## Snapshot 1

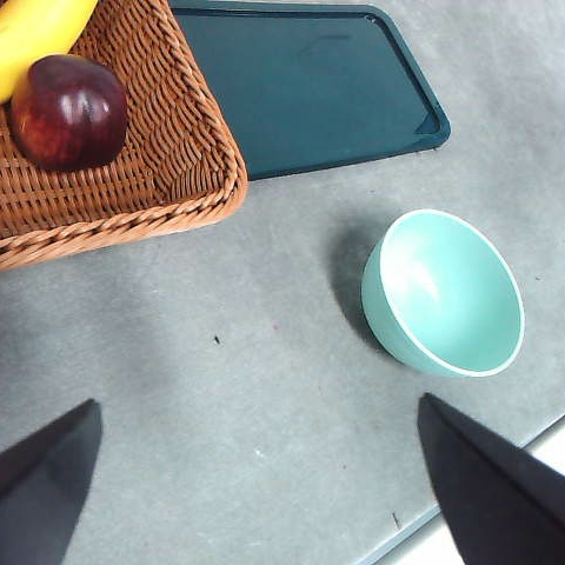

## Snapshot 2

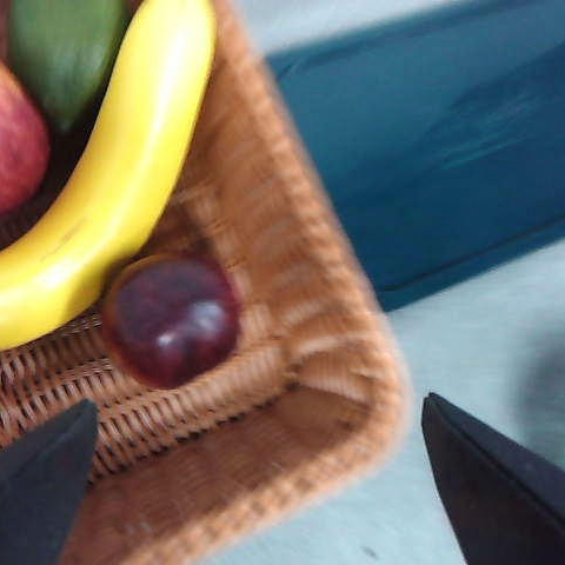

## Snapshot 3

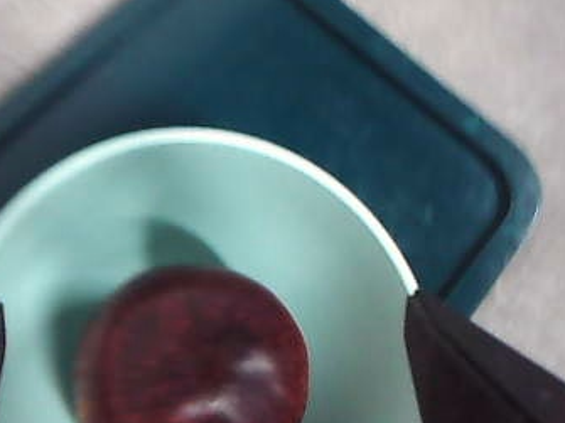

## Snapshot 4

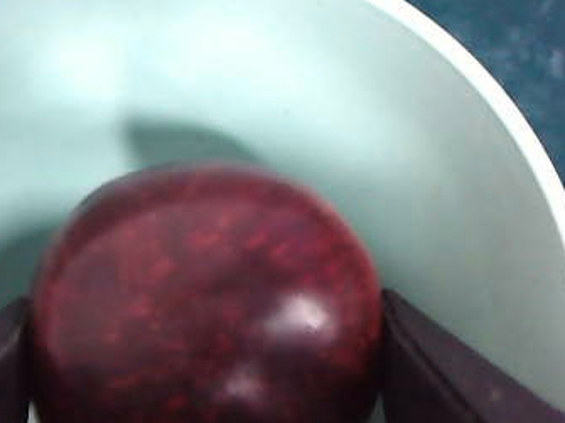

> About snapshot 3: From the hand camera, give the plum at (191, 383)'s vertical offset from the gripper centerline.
2.0 in down
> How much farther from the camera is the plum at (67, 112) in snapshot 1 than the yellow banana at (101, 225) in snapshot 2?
1.6 in
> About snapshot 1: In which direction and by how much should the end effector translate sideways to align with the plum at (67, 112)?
4.0 in left
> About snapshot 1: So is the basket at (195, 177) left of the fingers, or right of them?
left
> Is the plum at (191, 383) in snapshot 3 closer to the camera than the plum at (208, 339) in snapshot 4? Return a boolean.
false
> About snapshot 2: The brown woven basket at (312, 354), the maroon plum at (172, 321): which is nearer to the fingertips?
the maroon plum
